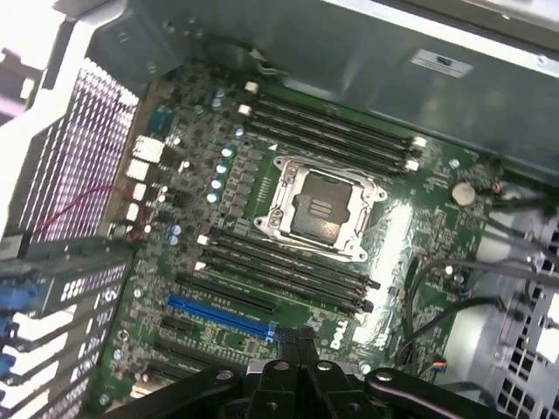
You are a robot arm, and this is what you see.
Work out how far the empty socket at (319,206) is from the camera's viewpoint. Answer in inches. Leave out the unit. 12
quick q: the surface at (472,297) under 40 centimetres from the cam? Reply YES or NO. YES
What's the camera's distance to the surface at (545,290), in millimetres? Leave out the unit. 229
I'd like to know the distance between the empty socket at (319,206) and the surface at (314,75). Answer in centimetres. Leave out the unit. 11
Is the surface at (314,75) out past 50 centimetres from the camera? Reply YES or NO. NO
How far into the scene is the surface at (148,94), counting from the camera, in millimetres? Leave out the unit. 273
